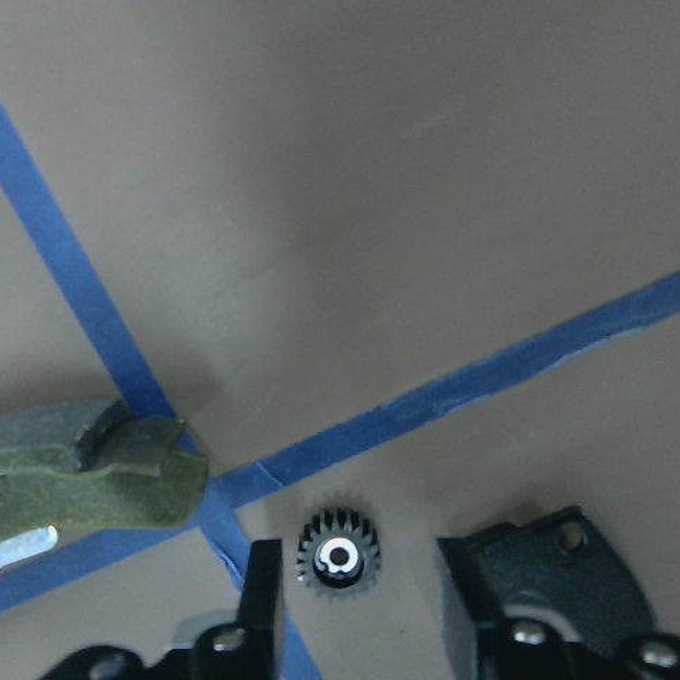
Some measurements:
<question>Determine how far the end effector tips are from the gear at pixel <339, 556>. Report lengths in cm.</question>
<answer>1.3 centimetres, roughly.</answer>
